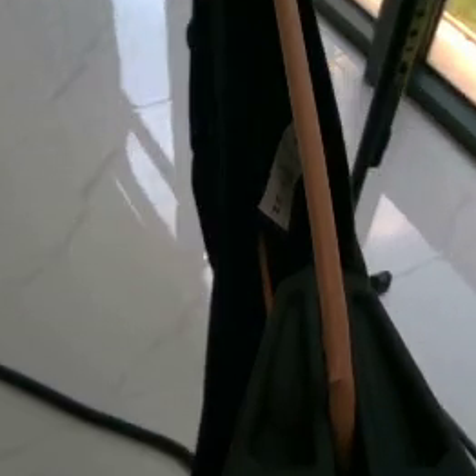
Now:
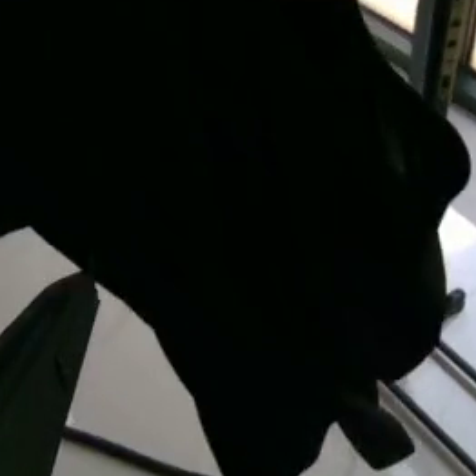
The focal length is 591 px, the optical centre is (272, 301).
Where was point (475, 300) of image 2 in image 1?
[399, 283]
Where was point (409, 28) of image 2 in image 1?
[374, 13]
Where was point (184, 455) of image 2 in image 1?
[103, 397]
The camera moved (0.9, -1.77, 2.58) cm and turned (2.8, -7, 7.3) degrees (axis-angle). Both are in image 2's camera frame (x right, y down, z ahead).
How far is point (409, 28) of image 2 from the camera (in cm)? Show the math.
Same point in image 1: (374, 13)
Lens distortion: small
Corrected for the turn = (374, 13) rotated by (-2.8, 7, -7.3) degrees = (411, 26)
Shift in x = 411 - 409 = 2 px, too small to triangulate
Estimated depth ≈ 152.4 cm
